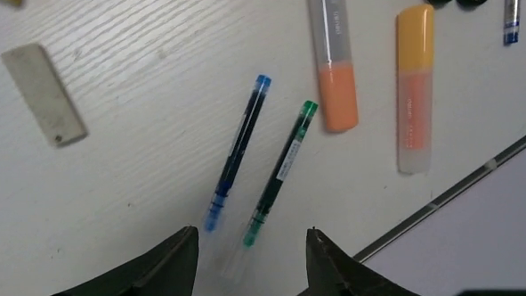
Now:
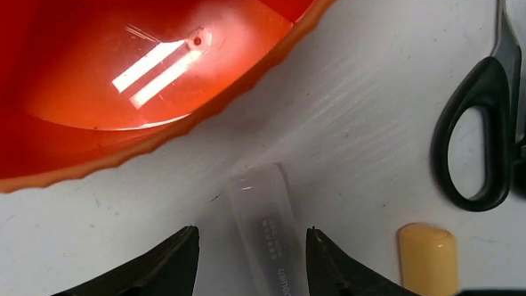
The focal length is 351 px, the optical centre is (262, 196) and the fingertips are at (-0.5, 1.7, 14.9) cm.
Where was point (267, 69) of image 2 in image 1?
out of view
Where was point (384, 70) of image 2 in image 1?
out of view
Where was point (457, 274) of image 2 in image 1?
[432, 55]
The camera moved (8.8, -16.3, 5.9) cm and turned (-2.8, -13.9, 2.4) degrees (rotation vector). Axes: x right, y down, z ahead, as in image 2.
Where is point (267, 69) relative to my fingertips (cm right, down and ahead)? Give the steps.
Same point in image 1: out of view, so can't triangulate
Estimated depth ~ 13.8 cm
Right of the camera = (x - centre x) * depth / focal length = (267 - 262) * 13.8 / 351 = 0.2 cm
Down from the camera = (y - centre y) * depth / focal length = (69 - 196) * 13.8 / 351 = -5.0 cm
From the fingertips = (right, down, depth) - fingertips = (0.2, -5.0, 13.8) - (-0.5, 1.7, 14.9) = (0.7, -6.7, -1.1) cm
Would closing now pinch that exact spot? no
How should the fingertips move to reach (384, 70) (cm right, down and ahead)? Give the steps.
Same point in image 1: out of view, so can't triangulate
Estimated depth ~ 14.0 cm
Right of the camera = (x - centre x) * depth / focal length = (384 - 262) * 14.0 / 351 = 4.9 cm
Down from the camera = (y - centre y) * depth / focal length = (70 - 196) * 14.0 / 351 = -5.0 cm
From the fingertips = (right, down, depth) - fingertips = (4.9, -5.0, 14.0) - (-0.5, 1.7, 14.9) = (5.4, -6.7, -0.9) cm
Would closing now pinch that exact spot? no
